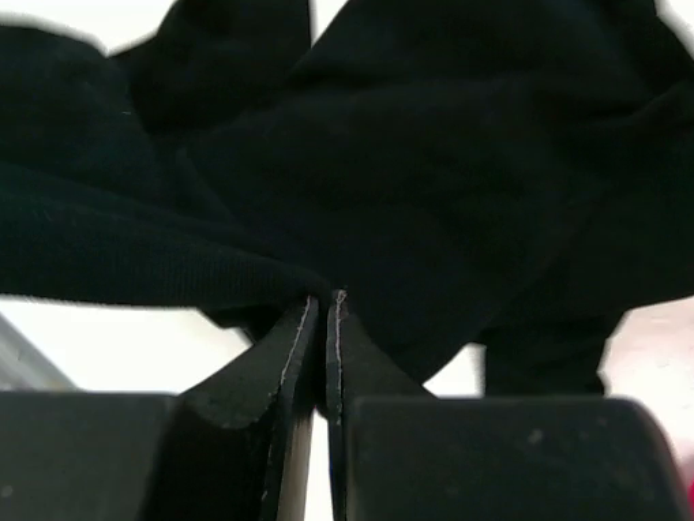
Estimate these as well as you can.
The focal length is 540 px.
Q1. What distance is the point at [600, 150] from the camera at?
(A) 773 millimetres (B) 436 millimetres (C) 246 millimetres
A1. C

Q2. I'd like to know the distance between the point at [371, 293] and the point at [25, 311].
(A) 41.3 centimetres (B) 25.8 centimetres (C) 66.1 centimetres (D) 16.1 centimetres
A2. B

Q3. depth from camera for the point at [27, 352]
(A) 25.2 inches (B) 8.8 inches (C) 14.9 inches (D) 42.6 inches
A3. C

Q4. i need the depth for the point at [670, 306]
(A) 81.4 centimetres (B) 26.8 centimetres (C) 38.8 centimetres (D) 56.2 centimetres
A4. B

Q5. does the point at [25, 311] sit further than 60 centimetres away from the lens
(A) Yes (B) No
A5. B

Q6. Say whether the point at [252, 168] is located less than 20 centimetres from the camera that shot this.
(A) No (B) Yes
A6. A

